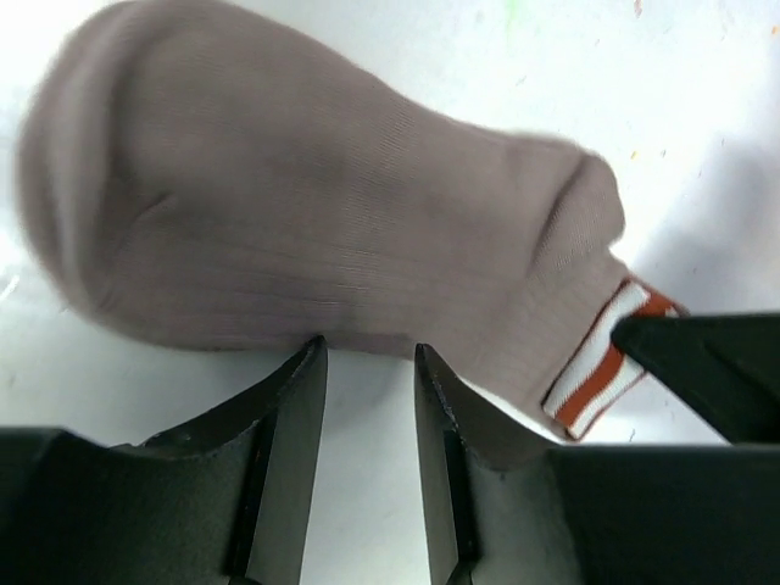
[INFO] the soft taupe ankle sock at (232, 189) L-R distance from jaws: 3.4 cm to the left
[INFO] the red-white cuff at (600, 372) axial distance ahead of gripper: 2.9 cm
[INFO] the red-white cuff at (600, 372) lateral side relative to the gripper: right
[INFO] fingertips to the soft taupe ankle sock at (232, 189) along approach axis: 1.6 cm
